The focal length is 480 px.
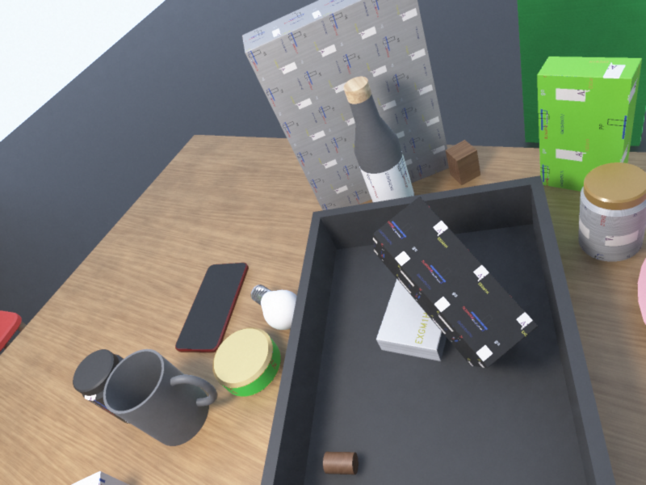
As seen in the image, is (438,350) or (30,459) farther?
(30,459)

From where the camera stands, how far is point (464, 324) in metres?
0.461

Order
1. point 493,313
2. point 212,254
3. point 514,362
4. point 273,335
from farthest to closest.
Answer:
point 212,254 → point 273,335 → point 514,362 → point 493,313

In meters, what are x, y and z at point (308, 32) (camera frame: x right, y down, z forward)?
(-0.018, -0.251, 0.578)

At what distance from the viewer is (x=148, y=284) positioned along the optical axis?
0.830 meters

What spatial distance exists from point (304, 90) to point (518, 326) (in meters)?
0.386

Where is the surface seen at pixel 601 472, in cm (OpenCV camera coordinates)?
(21.6, 17.8, 37.4)

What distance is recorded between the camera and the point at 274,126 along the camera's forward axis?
2.762m

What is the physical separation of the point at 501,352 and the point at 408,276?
0.361 feet

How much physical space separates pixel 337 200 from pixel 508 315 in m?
0.368

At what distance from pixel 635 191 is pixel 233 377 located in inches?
19.49

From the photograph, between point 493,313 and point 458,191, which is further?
point 458,191

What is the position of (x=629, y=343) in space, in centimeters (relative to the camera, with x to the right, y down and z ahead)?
(31.8, 10.4, 50.1)

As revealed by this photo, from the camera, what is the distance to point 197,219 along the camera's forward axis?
0.904 metres

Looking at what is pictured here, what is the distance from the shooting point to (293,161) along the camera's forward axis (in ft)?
3.018

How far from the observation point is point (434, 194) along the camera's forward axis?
630 mm

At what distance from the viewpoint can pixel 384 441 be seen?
1.699 ft

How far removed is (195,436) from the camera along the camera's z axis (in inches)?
23.80

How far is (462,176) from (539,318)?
9.98 inches

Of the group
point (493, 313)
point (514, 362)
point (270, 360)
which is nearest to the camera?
point (493, 313)

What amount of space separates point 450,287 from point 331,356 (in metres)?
0.205

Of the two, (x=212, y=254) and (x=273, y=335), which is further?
(x=212, y=254)

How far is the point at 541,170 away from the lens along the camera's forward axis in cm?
65.7
